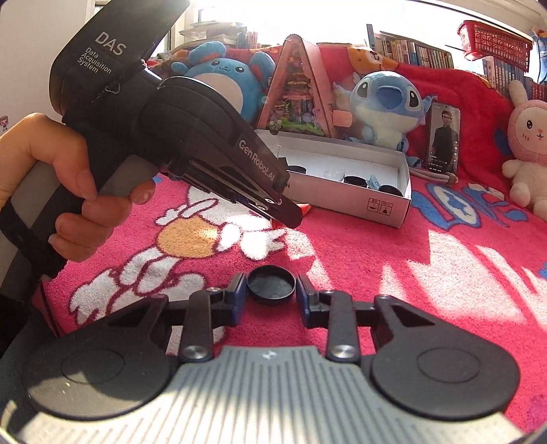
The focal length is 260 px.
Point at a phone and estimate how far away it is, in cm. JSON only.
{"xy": [443, 118], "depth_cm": 42.9}
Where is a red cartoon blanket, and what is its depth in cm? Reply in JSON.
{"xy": [466, 258], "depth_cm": 19.9}
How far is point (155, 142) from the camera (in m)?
0.107
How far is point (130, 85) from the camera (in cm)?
8.8
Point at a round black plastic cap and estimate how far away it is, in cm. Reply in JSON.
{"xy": [270, 284], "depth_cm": 15.3}
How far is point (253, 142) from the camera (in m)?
0.116
